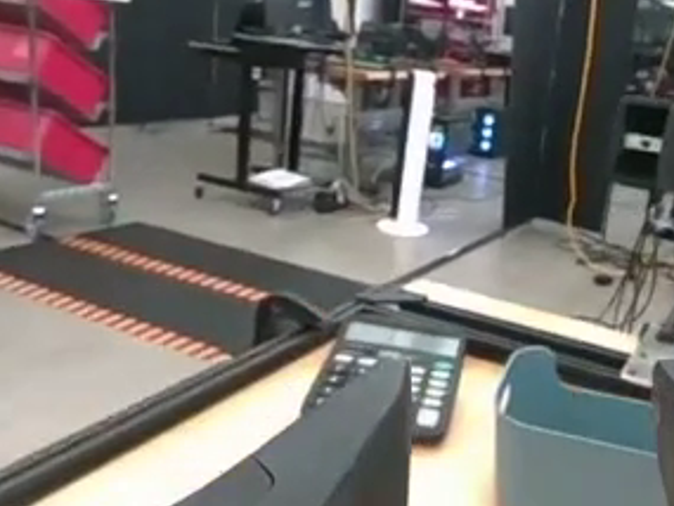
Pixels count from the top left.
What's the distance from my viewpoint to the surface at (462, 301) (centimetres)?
90.3 centimetres.
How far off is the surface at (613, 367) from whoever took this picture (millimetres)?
712 millimetres.
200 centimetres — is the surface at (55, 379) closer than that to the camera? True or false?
False.
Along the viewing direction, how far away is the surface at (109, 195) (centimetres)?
412.1 centimetres.
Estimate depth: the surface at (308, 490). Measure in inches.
2.7 inches.
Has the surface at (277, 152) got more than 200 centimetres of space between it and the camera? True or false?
True.
